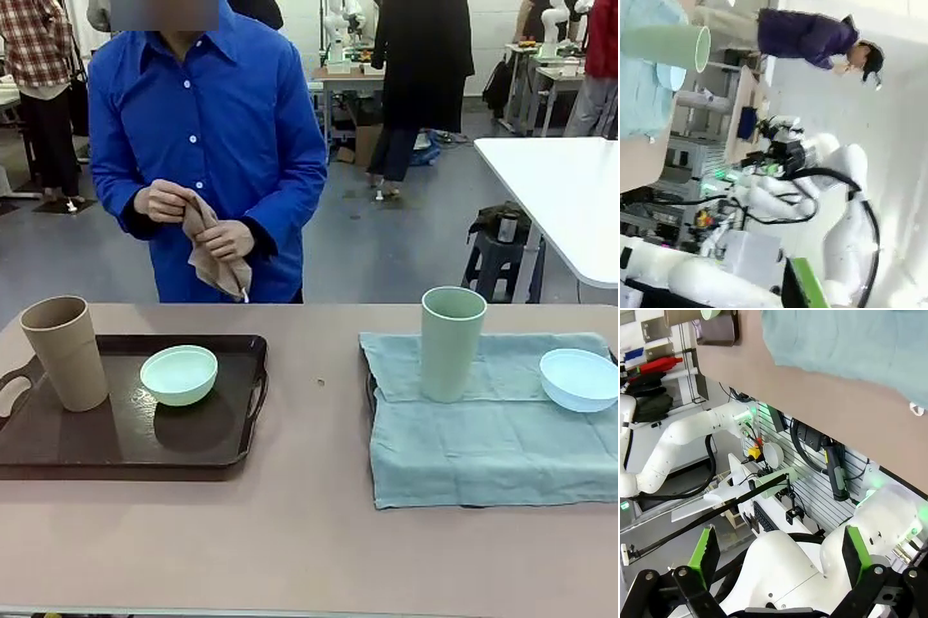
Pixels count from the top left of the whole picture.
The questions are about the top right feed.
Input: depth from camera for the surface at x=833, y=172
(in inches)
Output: 45 inches
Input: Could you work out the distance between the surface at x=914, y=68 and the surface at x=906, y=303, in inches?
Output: 109 inches
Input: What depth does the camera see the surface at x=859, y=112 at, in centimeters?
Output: 523 centimeters
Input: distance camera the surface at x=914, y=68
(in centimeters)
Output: 478 centimeters
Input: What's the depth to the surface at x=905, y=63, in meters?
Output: 4.74 meters
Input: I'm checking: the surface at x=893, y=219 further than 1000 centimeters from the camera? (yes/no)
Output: no
